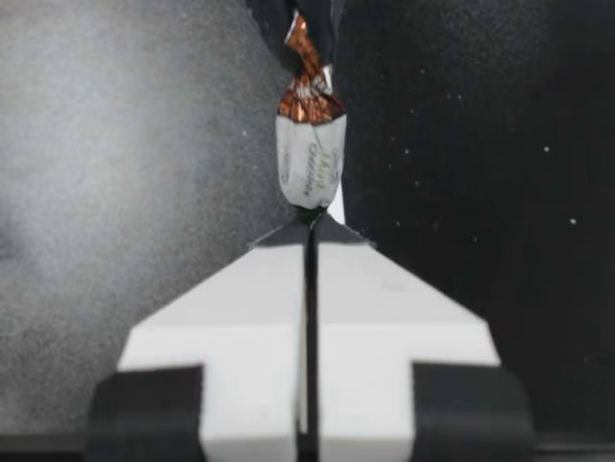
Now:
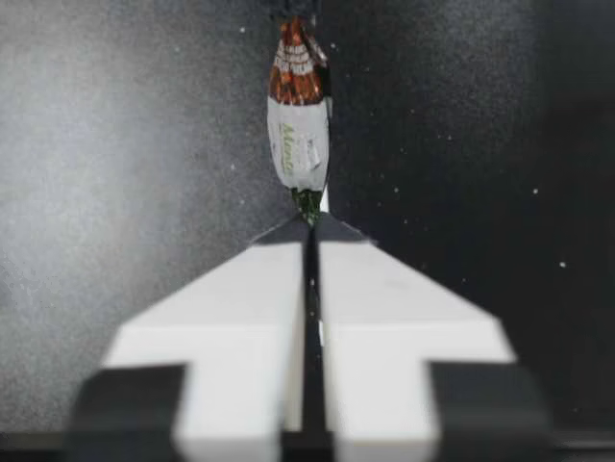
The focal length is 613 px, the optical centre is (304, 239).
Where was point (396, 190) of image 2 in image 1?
[407, 151]
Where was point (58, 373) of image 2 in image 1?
[87, 337]
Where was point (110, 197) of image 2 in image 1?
[127, 167]
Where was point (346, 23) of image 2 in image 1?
out of view
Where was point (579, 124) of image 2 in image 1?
[592, 78]
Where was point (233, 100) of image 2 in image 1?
[242, 66]
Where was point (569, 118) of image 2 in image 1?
[581, 73]
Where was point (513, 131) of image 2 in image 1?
[524, 88]
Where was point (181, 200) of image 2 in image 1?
[195, 168]
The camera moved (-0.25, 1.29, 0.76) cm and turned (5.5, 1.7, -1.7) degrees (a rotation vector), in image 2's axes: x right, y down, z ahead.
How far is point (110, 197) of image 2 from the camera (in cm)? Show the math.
Same point in image 1: (127, 167)
Lens distortion: small
With the camera's turn undone = (127, 167) rotated by (-5.5, -1.7, 1.7) degrees = (110, 220)
Shift in y = 220 - 197 = 23 px
Pixels from centre = 220 - 239 = -19 px
Depth = (focal length · move down - pixels from centre · move ahead) / shift = (613 · 1.29 - (-19) · 0.76) / 23 = (790.77 - (-14.44)) / 23 = 805.21 / 23 = 35.0 cm
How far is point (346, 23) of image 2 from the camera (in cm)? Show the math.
Same point in image 1: out of view, so can't triangulate
Estimated depth ≈ 34.8 cm
